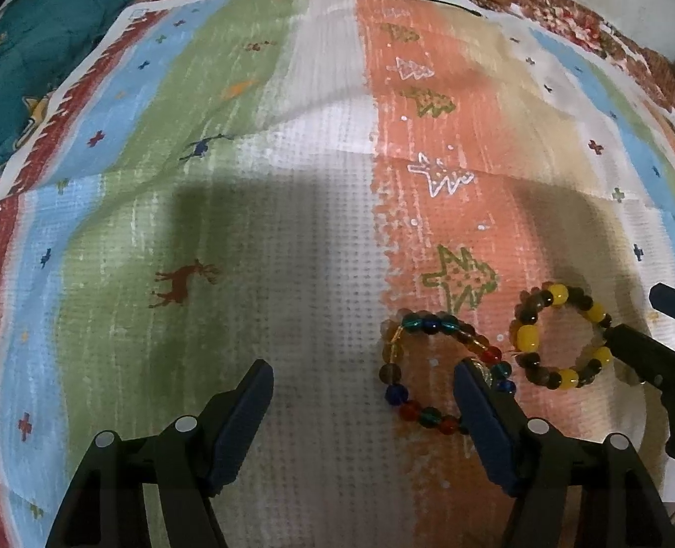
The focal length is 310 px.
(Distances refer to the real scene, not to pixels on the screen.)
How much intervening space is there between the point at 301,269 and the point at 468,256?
0.284 feet

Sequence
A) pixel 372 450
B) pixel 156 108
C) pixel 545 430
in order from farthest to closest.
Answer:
pixel 156 108
pixel 372 450
pixel 545 430

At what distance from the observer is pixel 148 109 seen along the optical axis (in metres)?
0.19

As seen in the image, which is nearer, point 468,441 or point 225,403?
point 225,403

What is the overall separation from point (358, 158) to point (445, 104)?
0.306 feet

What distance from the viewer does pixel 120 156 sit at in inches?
6.69

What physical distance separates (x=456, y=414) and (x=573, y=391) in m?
0.08

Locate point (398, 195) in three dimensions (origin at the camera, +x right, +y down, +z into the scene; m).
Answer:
(0.033, -0.043, 0.163)

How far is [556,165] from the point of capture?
0.19m

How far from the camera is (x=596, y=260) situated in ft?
0.52

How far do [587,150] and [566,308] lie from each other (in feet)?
0.60

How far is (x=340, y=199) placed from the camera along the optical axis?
16.0cm

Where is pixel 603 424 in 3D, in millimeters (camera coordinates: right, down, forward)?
(160, 91, 116)

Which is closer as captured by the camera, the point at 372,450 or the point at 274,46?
the point at 372,450

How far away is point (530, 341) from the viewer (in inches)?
5.09

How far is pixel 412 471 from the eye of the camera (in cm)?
11.0

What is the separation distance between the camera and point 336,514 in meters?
0.10

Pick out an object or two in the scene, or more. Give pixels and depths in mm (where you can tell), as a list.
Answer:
- multicolour bracelet (433, 348)
- striped cloth (268, 238): 150 mm
- yellow bracelet (558, 338)
- small clear charm (483, 370)
